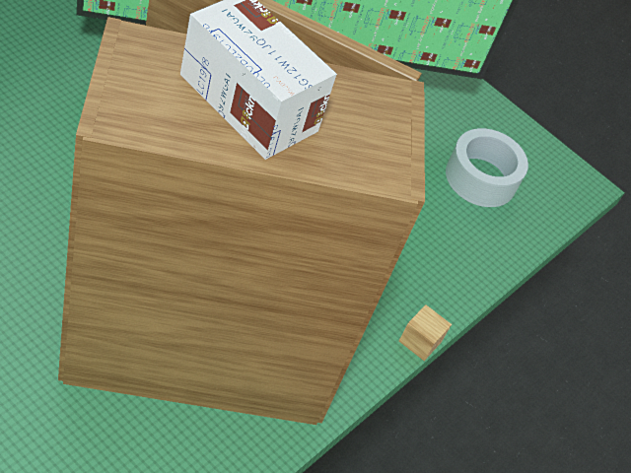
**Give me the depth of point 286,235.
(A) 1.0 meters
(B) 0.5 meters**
A

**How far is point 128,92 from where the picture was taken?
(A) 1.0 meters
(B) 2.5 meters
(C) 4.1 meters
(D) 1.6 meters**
A

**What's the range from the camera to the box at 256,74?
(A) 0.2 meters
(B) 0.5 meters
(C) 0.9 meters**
C

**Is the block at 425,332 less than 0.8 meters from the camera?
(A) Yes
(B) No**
B

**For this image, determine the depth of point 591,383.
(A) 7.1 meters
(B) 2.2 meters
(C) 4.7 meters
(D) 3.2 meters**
B

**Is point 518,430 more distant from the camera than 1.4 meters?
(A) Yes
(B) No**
A

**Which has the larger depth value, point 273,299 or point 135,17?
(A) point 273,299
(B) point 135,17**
B

